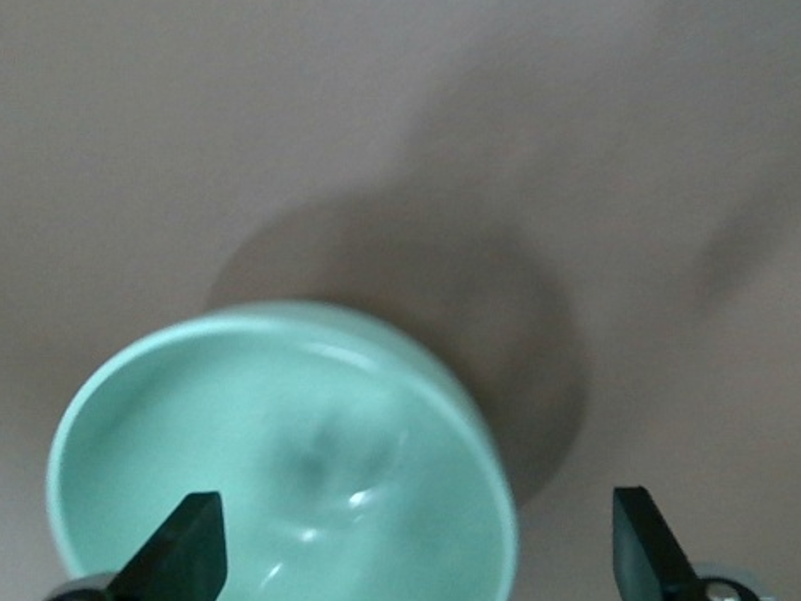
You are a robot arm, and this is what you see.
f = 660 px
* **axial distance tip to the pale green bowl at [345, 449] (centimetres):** 5.7
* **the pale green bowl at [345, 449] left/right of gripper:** left
